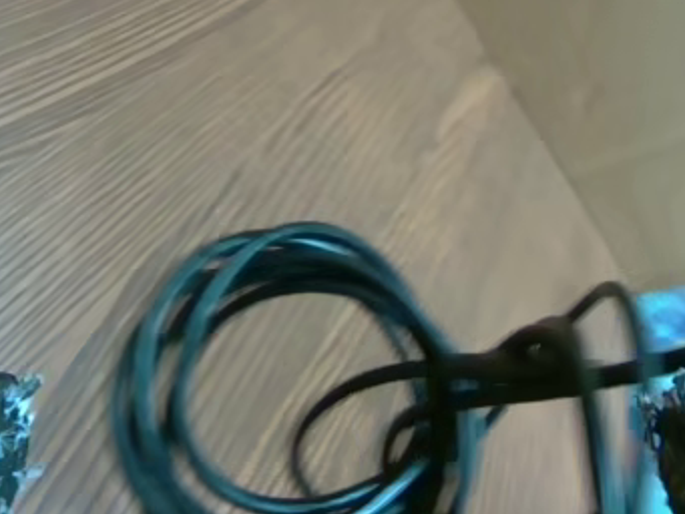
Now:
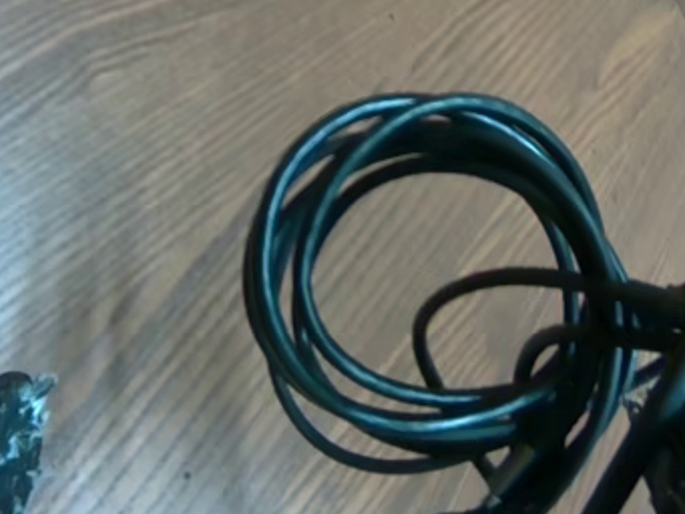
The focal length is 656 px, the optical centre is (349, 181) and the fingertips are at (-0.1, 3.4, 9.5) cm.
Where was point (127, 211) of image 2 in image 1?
[4, 318]
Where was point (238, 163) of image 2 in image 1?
[109, 258]
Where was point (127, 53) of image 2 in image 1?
out of view
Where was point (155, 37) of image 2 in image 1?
[18, 149]
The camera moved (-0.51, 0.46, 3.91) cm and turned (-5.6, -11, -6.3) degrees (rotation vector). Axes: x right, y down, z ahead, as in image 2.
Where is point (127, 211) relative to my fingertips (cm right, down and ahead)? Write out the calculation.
Match in image 1: (4, 318)
Lens distortion: small, but the parallax is too slight for a reliable depth
Depth by eye ≈ 28.1 cm
Right of the camera = (x - centre x) * depth / focal length = (127 - 349) * 28.1 / 656 = -9.5 cm
Down from the camera = (y - centre y) * depth / focal length = (211 - 181) * 28.1 / 656 = 1.3 cm
From the fingertips = (right, down, depth) - fingertips = (-9.5, 1.3, 28.1) - (-0.1, 3.4, 9.5) = (-9.4, -2.1, 18.6) cm
Would the fingertips close on that exact spot? no
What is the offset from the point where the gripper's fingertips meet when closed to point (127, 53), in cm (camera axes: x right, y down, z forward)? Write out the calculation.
Match in image 1: out of view, so can't triangulate
Depth by eye ≈ 29.6 cm
Right of the camera = (x - centre x) * depth / focal length = (127 - 349) * 29.6 / 656 = -10.0 cm
Down from the camera = (y - centre y) * depth / focal length = (53 - 181) * 29.6 / 656 = -5.8 cm
From the fingertips = (right, down, depth) - fingertips = (-10.0, -5.8, 29.6) - (-0.1, 3.4, 9.5) = (-9.9, -9.2, 20.1) cm
Would the fingertips close on that exact spot? no
